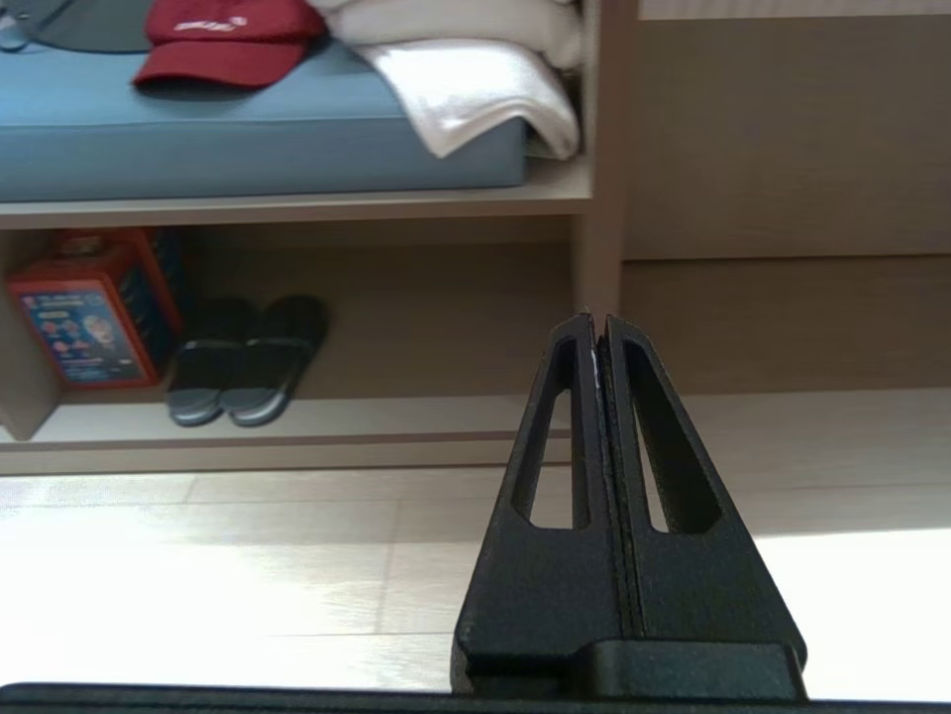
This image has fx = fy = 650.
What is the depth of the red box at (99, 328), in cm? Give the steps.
Physical span ≈ 20.3 cm
Opposite edges: (65, 256), (127, 386)
Span in the image = √((127 - 65)² + (386 - 256)²) = 144 px
Depth = focal length × physical span / span in the image = 650 × 20.3 / 144 = 91.6 cm
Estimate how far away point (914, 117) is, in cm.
114.6
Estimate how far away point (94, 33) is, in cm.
74.8
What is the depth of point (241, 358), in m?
0.973
